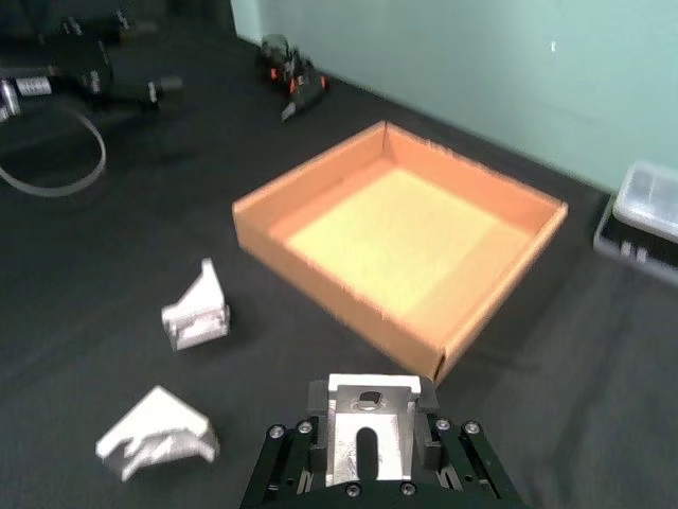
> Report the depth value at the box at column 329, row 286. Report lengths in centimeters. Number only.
29.4
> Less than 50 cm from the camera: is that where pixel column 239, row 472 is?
Yes
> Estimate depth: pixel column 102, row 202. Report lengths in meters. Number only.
0.390
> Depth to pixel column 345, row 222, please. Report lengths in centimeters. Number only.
38.6
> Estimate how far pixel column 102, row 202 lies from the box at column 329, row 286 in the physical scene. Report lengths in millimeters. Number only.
248
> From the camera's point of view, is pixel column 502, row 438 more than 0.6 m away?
No
